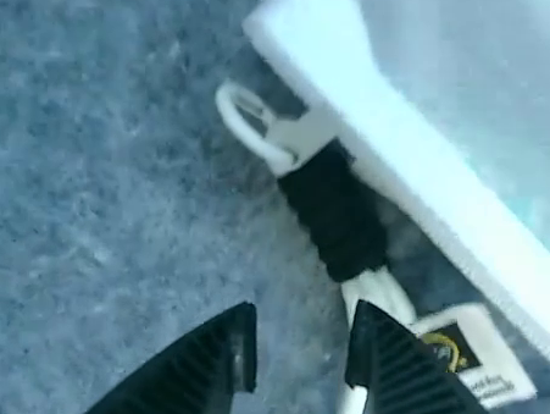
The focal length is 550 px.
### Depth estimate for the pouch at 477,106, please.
13.5 centimetres

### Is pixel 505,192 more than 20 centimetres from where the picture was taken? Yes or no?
No

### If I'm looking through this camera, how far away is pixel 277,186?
14.1 centimetres

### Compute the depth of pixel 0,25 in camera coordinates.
13.4 centimetres

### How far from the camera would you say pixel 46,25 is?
13.4 centimetres

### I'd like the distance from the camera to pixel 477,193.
12.3 centimetres

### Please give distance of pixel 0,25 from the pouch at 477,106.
11.6 centimetres

